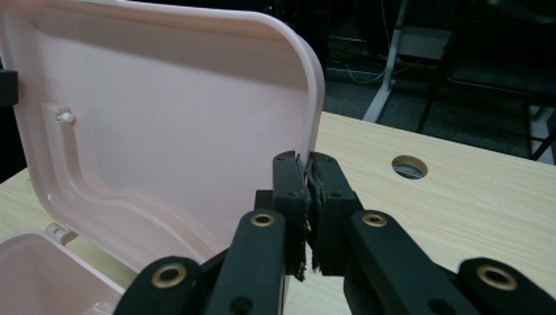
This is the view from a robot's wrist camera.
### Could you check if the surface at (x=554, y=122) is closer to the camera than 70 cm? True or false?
false

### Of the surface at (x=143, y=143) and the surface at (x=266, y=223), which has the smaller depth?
surface at (x=266, y=223)

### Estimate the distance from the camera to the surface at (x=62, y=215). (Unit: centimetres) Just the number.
22.8

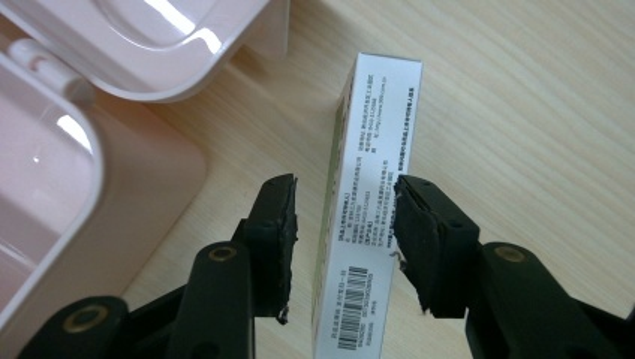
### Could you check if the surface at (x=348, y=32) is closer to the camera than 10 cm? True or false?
false

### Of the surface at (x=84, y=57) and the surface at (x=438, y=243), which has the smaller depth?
surface at (x=438, y=243)

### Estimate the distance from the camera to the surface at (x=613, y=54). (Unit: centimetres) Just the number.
23.4

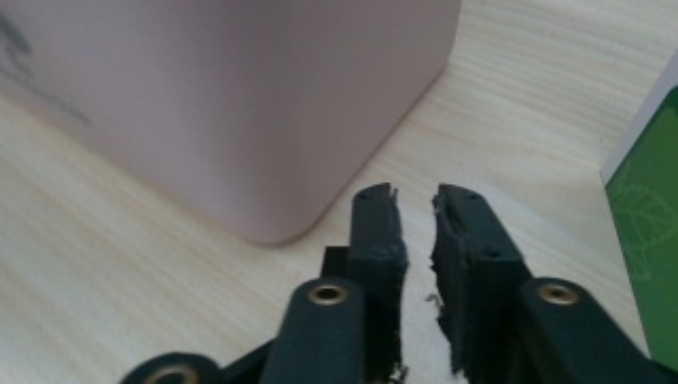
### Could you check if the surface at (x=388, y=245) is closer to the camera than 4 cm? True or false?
false

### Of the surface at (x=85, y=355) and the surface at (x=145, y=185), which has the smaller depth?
surface at (x=85, y=355)

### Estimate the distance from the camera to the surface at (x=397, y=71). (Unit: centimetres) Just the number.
17.9

